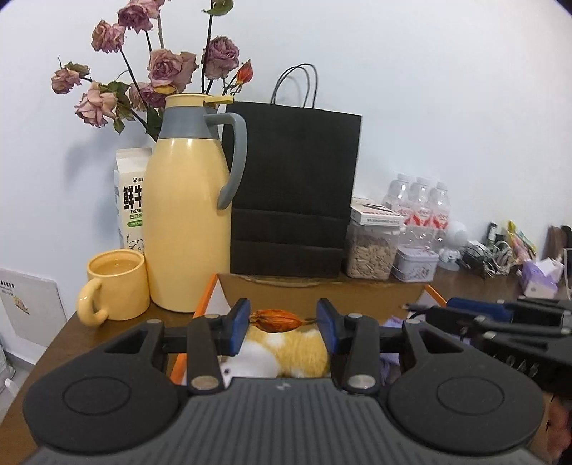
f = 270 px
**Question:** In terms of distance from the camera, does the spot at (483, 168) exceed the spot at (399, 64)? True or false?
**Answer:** True

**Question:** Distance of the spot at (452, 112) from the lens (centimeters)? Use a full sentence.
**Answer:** The distance between the lens and the spot at (452, 112) is 56.6 centimeters.

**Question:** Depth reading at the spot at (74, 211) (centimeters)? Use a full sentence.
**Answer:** Seen from the camera, the spot at (74, 211) lies at a depth of 55.2 centimeters.

